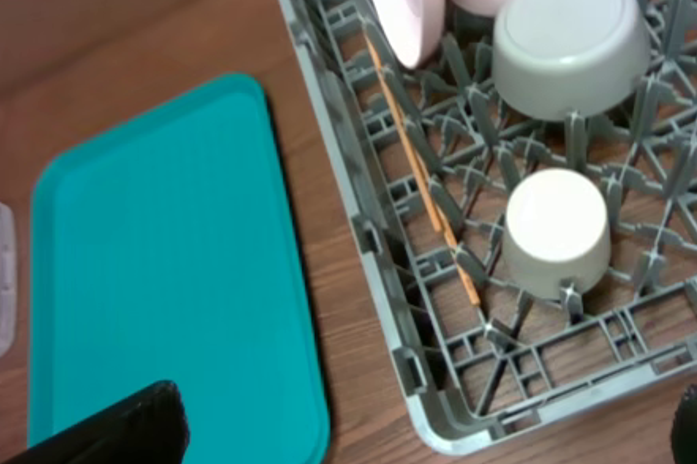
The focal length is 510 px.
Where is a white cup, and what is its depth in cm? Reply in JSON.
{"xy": [555, 240], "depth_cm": 28.9}
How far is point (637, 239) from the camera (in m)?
0.383
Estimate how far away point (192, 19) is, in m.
0.615
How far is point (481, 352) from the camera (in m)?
0.384
